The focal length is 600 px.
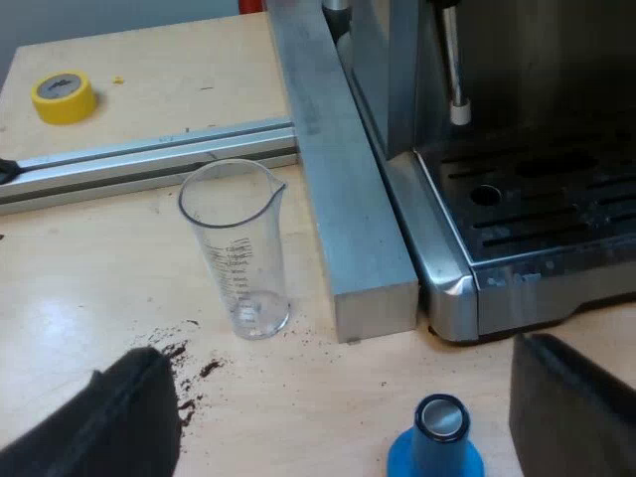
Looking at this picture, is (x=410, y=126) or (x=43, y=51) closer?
(x=410, y=126)

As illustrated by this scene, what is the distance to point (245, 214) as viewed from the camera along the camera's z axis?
361 millimetres

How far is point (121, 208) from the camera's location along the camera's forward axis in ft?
1.59

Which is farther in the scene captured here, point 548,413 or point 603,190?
point 603,190

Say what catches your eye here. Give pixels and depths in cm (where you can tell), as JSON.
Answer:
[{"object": "yellow tape roll", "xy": [64, 96], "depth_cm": 55.3}, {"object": "thick aluminium bar", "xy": [348, 189], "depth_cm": 40.8}, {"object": "flatter aluminium rail", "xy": [149, 159], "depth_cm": 48.2}, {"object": "grey wall", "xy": [109, 15]}]

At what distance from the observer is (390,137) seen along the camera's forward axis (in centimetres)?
41.4

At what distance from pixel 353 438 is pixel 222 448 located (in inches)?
2.94

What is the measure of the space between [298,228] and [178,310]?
10.9 cm

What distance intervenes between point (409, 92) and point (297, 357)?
0.609 feet

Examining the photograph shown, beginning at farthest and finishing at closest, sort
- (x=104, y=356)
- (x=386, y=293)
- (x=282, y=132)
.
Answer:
(x=282, y=132), (x=104, y=356), (x=386, y=293)

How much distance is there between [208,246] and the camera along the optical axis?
325 mm

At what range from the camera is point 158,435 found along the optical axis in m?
0.11

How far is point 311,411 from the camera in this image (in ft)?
1.16

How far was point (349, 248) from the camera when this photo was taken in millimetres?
372

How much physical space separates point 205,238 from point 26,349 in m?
0.17

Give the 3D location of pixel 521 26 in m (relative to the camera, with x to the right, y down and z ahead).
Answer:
(0.119, -0.139, 0.371)

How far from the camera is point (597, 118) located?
429 millimetres

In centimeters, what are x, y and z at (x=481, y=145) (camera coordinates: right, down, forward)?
(10.8, -7.5, 42.0)
